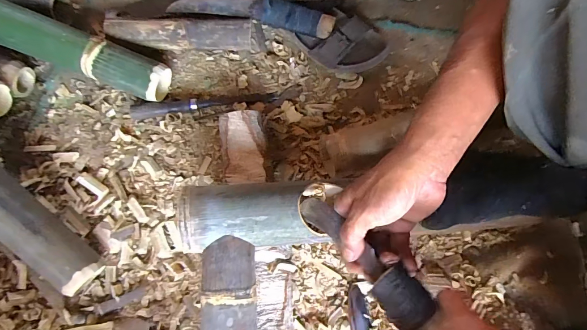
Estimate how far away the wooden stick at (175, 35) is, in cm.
57.3
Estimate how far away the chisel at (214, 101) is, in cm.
56.0
